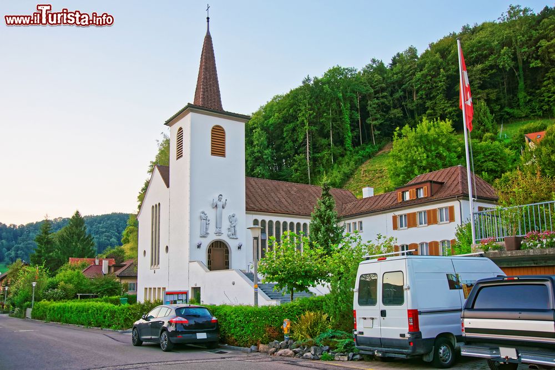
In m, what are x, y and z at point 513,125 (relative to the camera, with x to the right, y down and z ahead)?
(33.33, -8.38, 66.62)

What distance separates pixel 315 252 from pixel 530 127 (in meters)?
50.3

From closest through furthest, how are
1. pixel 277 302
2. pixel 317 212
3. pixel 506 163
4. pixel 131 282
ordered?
pixel 277 302 → pixel 317 212 → pixel 506 163 → pixel 131 282

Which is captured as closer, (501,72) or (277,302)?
(277,302)

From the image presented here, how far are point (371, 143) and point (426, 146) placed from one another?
2692cm

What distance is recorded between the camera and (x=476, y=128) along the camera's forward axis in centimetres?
6084

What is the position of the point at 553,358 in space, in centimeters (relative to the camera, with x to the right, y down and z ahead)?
(409, 258, 700)

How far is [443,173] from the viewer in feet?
118

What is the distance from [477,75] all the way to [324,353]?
6839 cm

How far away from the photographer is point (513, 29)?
74000mm

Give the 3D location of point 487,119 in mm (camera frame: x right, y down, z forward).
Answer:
(27272, -8525, 61438)

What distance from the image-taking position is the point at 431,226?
3322 centimetres

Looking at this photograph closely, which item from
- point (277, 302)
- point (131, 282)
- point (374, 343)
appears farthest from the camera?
point (131, 282)

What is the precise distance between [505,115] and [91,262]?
68.5 metres

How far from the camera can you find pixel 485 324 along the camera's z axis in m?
7.85

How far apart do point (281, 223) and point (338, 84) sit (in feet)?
137

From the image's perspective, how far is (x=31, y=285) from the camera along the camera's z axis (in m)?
45.5

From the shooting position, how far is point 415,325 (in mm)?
9852

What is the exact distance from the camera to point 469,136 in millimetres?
17125

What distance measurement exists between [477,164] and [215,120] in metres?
31.1

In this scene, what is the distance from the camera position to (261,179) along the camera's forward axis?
3866 cm

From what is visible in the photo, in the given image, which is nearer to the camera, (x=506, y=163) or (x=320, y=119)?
(x=506, y=163)

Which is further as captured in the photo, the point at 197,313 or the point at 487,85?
the point at 487,85
